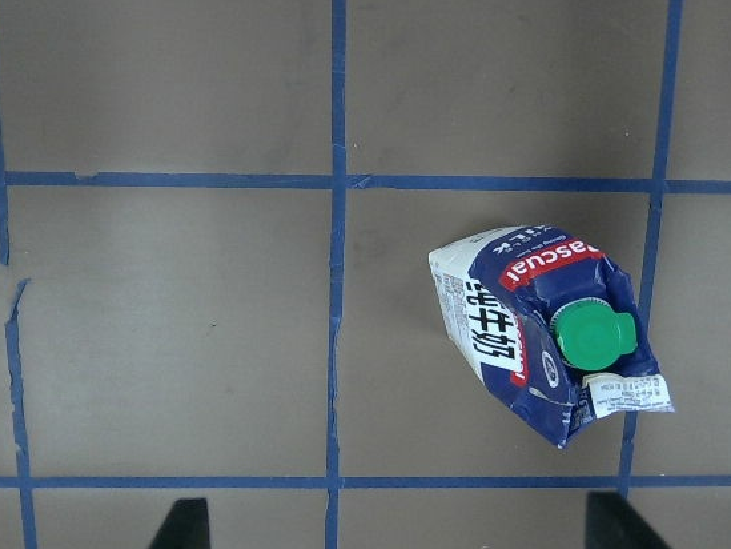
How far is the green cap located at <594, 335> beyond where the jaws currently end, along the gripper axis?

Looks like 12.5cm.

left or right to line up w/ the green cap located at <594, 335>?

Easy: right.

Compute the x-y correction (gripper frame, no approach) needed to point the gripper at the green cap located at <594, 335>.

Move the gripper 10.0cm right and 2.1cm up.

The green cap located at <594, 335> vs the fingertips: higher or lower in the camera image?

The green cap located at <594, 335> is higher in the camera image.

